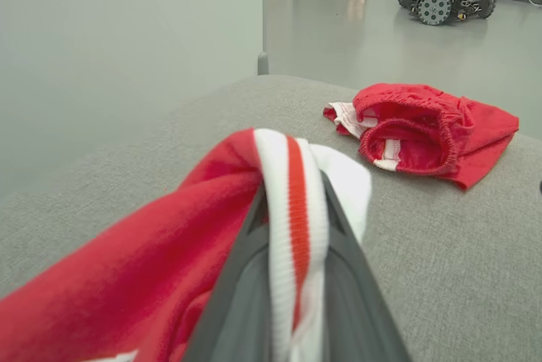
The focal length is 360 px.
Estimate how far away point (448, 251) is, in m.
0.254
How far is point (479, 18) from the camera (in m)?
2.715
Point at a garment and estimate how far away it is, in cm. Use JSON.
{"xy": [430, 133], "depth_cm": 31.8}
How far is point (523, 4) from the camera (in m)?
3.217
